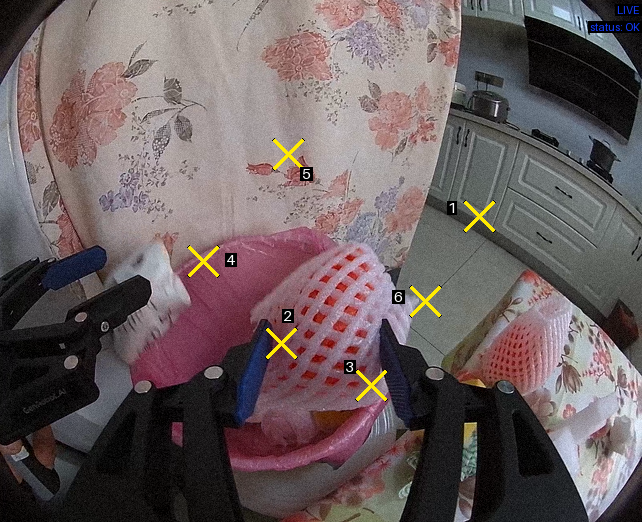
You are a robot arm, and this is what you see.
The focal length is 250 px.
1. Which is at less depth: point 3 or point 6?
point 3
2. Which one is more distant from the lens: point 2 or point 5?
point 5
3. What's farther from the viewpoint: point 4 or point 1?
point 1
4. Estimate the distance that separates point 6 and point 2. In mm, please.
1088 millimeters
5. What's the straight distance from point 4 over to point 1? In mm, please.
1717 millimeters
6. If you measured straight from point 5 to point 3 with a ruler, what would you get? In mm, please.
271 millimeters
